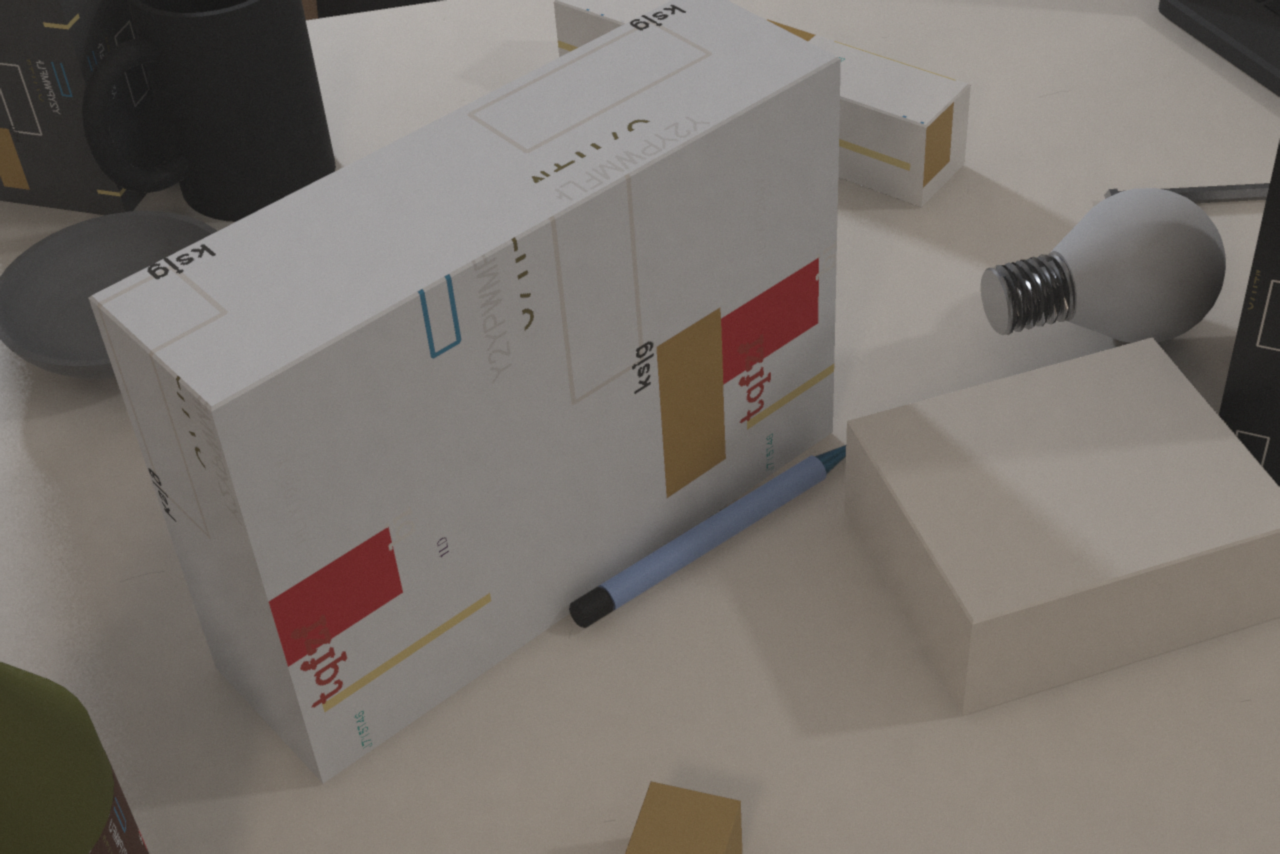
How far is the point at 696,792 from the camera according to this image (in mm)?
510

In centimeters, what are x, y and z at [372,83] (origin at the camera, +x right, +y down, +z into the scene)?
(-12.3, -15.8, 83.6)

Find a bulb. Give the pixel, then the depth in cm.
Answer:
(1117, 272), 64.0 cm

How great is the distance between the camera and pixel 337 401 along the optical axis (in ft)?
1.550

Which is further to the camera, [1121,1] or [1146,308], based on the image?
[1121,1]

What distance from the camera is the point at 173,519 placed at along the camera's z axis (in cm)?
53.0

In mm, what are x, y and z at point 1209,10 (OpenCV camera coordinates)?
(257, -188, 818)

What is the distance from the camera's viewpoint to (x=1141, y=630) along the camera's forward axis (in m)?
0.556

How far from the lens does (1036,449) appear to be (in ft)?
1.888

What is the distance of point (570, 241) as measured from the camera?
0.502m

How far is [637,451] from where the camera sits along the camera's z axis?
574 mm

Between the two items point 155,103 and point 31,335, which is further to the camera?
point 155,103

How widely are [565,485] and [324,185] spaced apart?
4.65 inches

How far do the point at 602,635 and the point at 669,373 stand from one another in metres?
0.090

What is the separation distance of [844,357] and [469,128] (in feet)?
0.680

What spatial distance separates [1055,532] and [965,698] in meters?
0.057

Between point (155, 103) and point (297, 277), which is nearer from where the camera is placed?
point (297, 277)

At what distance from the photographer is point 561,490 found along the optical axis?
55.7cm
